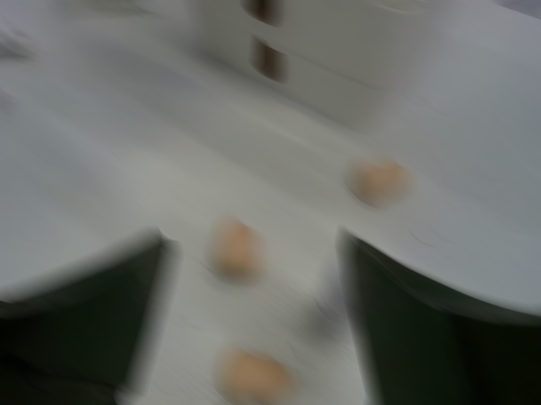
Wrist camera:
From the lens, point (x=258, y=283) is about 316 mm away.
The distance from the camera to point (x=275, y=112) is 405 mm.
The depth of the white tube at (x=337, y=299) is 188 mm.
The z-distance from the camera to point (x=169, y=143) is 391 mm.
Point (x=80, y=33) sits 484 mm from the camera.
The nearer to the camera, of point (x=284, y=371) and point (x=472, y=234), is point (x=284, y=371).
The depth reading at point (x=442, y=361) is 68 mm.
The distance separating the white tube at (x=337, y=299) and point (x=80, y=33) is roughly 535 mm.
